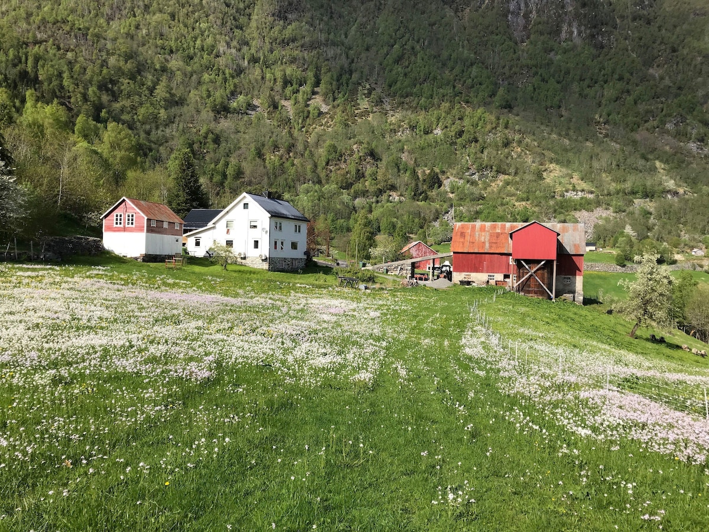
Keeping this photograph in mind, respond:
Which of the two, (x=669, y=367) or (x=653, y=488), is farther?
(x=669, y=367)

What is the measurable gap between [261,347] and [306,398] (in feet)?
18.8

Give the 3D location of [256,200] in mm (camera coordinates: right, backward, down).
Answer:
(-17837, -69500, -11909)

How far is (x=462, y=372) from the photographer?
1636 centimetres

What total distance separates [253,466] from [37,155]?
90.6 m

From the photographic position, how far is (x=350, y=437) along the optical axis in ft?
30.8

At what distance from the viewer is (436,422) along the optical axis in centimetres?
1083

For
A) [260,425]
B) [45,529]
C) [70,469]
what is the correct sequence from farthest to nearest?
1. [260,425]
2. [70,469]
3. [45,529]

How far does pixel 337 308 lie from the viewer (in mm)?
33000

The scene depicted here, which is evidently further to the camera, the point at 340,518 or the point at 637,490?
the point at 637,490

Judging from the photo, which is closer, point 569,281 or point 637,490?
point 637,490

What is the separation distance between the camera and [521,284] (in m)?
65.8

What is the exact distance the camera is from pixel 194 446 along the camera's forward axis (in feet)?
26.7

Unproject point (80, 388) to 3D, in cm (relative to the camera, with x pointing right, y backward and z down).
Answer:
(-758, -1052, 339)

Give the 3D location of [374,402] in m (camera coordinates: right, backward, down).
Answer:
(0.63, -12.05, 4.31)

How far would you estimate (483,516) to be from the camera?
6.81 m

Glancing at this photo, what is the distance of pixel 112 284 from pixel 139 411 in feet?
92.5

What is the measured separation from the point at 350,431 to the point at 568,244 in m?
69.6

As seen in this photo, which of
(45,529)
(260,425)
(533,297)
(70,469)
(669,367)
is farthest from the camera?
(533,297)

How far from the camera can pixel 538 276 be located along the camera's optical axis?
65250 millimetres

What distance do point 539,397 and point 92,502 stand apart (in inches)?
509

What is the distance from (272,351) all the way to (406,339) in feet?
29.6

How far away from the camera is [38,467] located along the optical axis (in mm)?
6934
